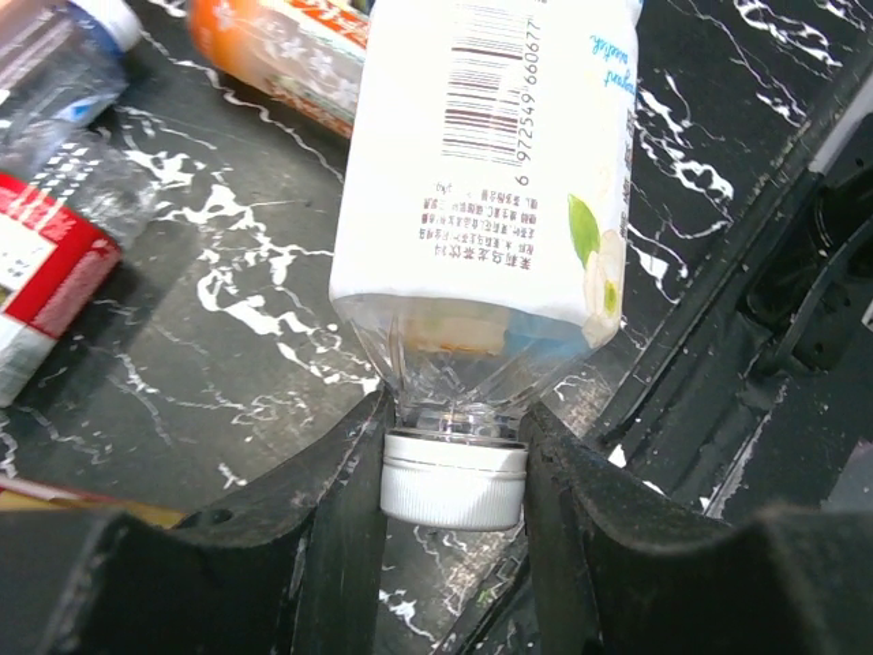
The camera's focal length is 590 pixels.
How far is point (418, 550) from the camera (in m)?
0.30
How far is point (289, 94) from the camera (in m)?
0.32
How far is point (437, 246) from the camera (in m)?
0.09
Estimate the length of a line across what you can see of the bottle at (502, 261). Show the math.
True size ≈ 5.0 cm
Endpoints: (336, 251), (622, 269)
Apparent size = √((622 − 336)² + (269 − 251)²) = 287 px
